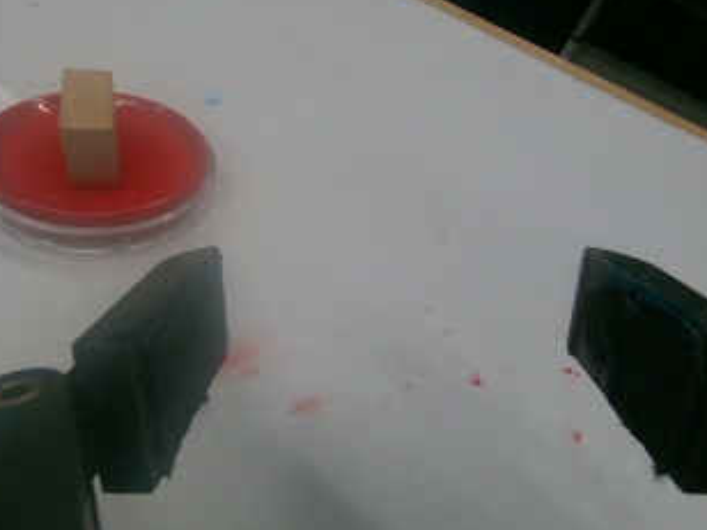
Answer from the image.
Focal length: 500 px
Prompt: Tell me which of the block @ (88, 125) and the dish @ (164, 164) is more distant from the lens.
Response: The dish lies farther out.

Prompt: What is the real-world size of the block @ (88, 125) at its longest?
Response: It's about 1.6 in long.

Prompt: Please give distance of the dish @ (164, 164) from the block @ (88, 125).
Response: The distance is about 1.3 in.

